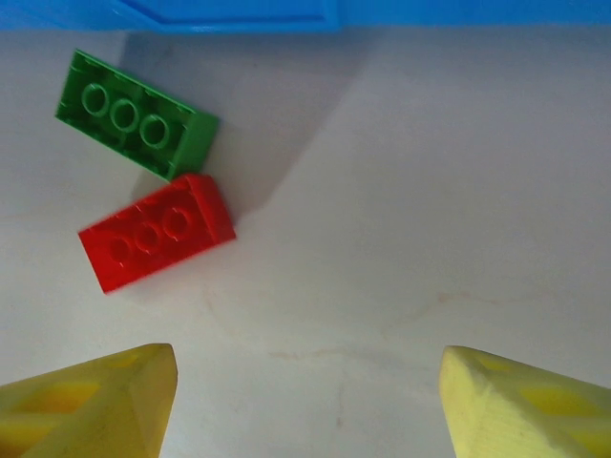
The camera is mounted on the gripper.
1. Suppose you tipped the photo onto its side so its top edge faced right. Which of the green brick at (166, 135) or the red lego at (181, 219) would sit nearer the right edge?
the green brick
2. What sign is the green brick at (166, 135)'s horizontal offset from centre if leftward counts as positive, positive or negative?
positive
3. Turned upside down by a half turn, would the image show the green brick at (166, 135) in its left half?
no
